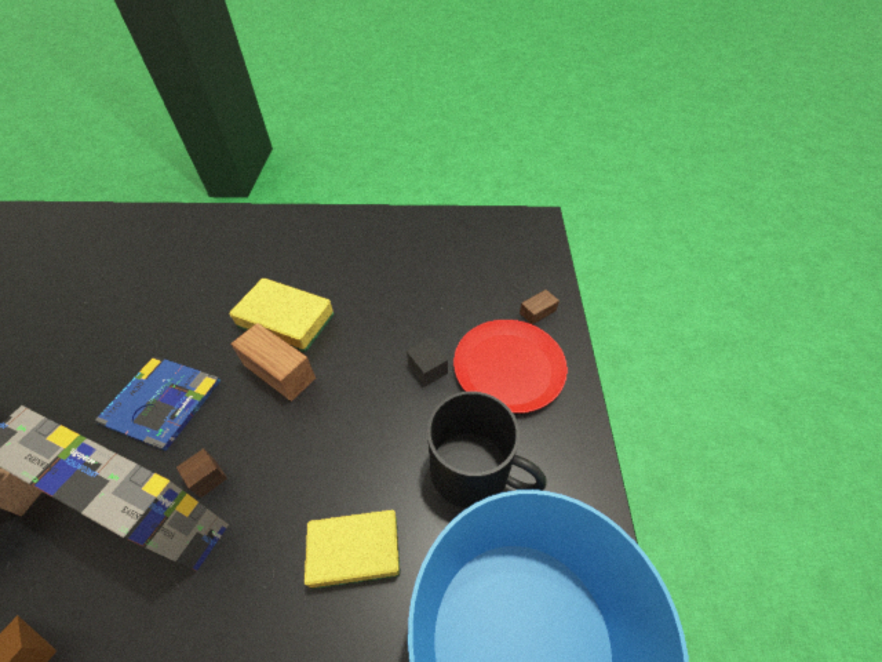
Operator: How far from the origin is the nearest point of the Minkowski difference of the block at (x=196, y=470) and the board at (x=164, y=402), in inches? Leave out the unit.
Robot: 1.9
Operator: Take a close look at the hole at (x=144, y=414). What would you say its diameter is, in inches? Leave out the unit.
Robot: 1.1
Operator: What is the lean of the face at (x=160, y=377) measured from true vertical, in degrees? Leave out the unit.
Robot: 90
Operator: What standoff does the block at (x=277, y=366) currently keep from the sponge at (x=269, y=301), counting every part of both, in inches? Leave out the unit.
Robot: 0.3
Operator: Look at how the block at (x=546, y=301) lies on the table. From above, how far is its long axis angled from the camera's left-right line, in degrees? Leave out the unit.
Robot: 34
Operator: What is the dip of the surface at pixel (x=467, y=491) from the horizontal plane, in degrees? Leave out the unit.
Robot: 90
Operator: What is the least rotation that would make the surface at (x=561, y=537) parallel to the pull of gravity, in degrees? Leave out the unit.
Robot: 8
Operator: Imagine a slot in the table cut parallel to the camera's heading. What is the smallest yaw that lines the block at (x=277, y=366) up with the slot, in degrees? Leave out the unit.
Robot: 53
